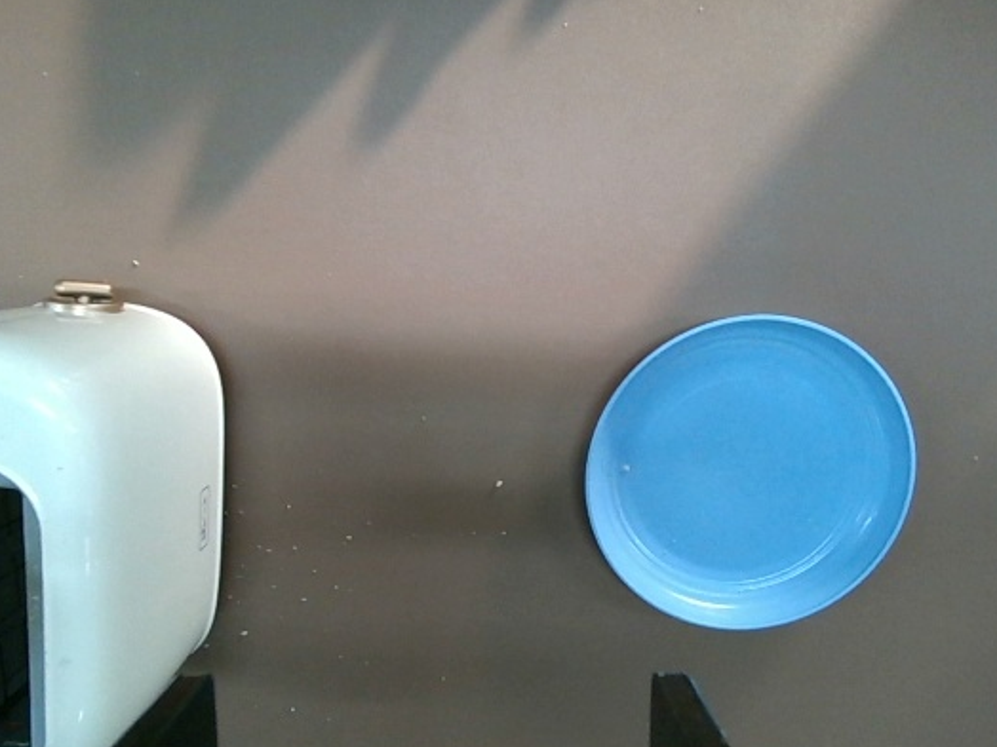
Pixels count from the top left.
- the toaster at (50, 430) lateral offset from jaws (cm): left: 16.4
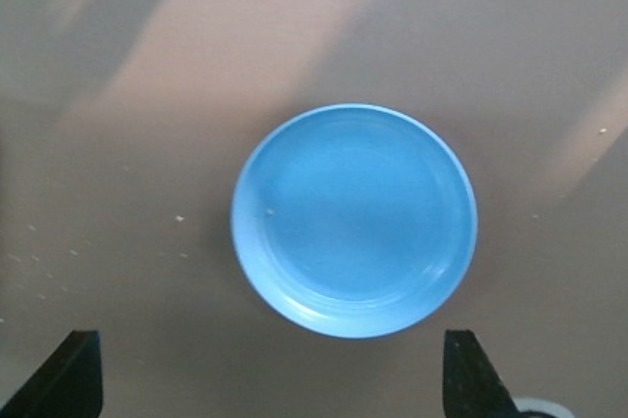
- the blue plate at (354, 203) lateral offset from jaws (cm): right: 4.7
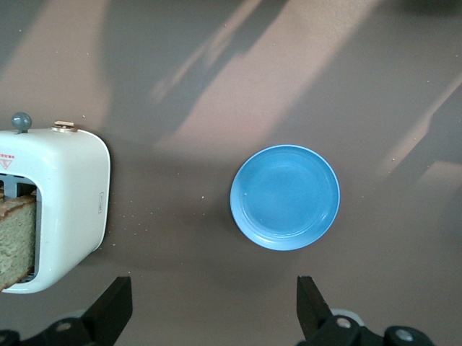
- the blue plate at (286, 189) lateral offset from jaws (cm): right: 10.8
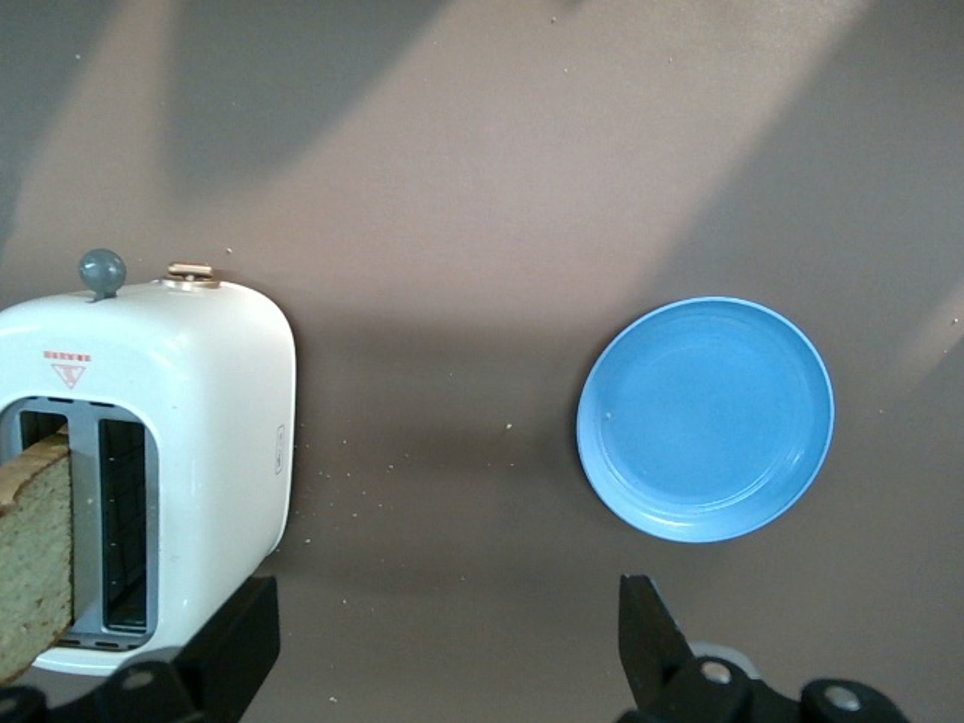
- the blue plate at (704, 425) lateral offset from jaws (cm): right: 18.6
